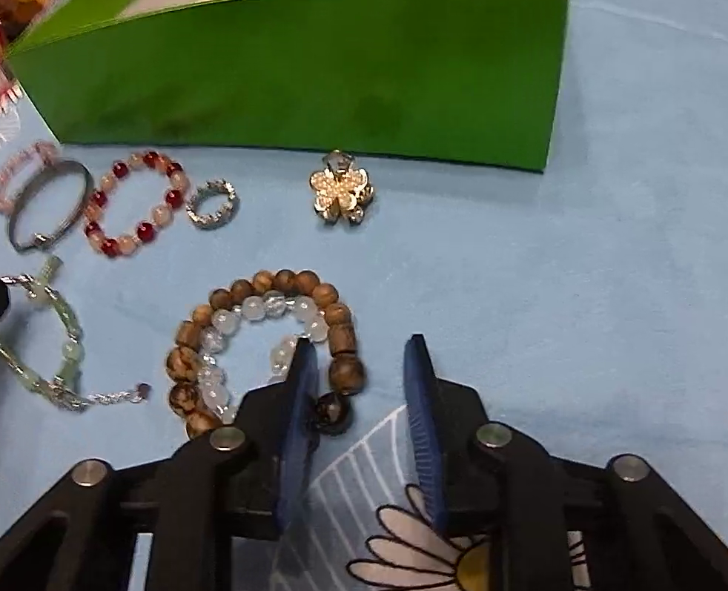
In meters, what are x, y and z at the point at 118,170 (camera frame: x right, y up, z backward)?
(-0.121, 0.058, -0.196)

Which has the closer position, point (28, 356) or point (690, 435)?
point (690, 435)

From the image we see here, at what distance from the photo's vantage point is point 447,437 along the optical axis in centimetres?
8.6

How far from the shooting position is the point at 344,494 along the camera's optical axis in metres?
0.12

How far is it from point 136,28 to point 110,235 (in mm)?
90

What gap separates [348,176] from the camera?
155mm

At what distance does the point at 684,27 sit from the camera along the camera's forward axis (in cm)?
20.6

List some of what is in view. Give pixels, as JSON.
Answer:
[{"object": "brown wooden bead bracelet", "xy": [271, 302]}]

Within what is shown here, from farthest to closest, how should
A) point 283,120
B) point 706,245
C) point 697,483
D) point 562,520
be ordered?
point 283,120
point 706,245
point 697,483
point 562,520

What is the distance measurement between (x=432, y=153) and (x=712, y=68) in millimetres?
192

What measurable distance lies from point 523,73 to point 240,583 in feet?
0.56

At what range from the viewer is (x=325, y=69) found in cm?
14.4

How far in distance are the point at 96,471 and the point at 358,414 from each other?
0.07 meters

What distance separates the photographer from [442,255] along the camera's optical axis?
0.490 ft

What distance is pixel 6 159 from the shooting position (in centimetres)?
23.6

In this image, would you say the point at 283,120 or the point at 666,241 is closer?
the point at 666,241

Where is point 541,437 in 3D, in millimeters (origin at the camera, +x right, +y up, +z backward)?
(48, -40, -115)

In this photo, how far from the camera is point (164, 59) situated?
153 millimetres
